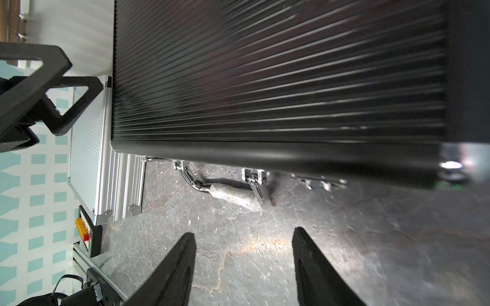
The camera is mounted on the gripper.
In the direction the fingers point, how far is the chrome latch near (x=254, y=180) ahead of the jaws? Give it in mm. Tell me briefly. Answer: Approx. 68 mm.
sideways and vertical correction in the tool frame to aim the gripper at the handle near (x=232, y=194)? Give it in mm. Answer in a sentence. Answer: The gripper should go 10 mm to the left and 25 mm down.
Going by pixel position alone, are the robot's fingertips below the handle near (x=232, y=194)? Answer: Yes.
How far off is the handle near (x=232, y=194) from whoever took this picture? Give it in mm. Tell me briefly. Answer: The camera is 168 mm from the handle near (x=232, y=194).
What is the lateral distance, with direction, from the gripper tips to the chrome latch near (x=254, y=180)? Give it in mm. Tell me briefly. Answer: That's 11 mm to the right.
